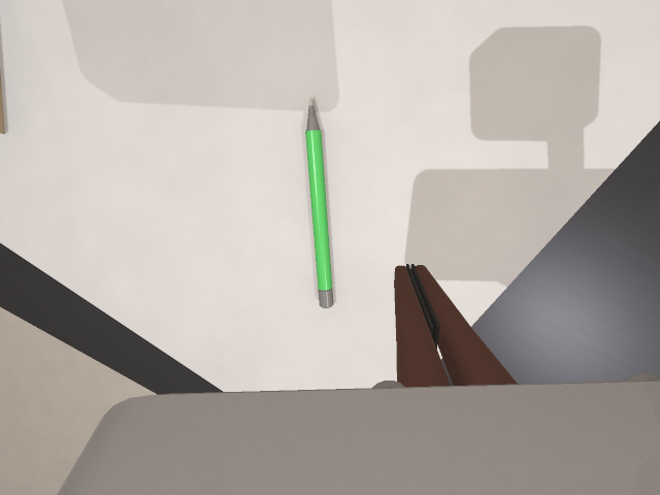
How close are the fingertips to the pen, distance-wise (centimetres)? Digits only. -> 11
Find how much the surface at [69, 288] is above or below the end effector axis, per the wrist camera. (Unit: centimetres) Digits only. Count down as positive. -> 8
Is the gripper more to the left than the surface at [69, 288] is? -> No.
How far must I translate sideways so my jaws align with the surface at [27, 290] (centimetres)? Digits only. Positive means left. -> 23
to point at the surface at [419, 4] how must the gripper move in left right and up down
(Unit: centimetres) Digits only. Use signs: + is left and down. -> (-2, -8)
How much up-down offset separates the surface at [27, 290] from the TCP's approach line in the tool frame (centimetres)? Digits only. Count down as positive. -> 9
